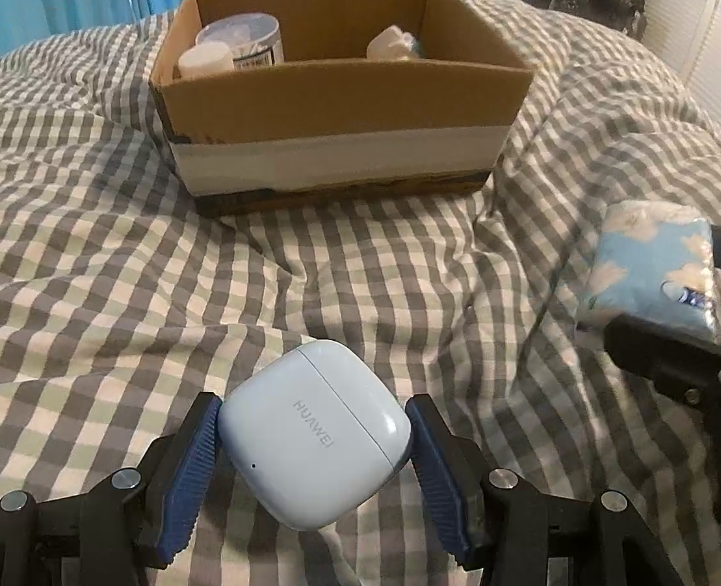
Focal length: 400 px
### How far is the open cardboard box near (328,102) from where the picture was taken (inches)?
7.5 in

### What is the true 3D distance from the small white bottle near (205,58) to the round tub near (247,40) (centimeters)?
4.8 cm

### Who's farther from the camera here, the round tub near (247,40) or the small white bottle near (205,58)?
The round tub

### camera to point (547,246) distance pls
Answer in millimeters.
241 mm

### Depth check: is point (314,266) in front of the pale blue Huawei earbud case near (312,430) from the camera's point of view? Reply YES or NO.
NO

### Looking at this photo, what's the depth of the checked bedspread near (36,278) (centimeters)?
13.4 cm

